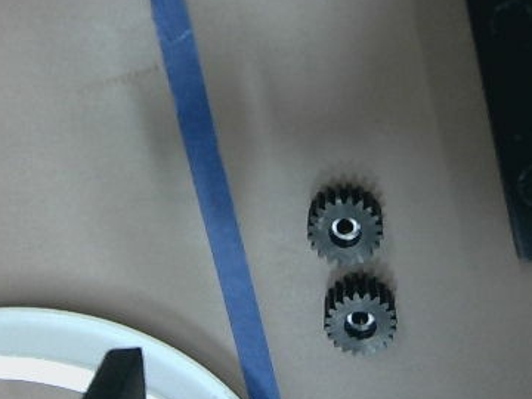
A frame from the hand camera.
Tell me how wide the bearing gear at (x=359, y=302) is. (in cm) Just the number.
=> 2.1
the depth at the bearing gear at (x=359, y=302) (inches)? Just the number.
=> 8.1
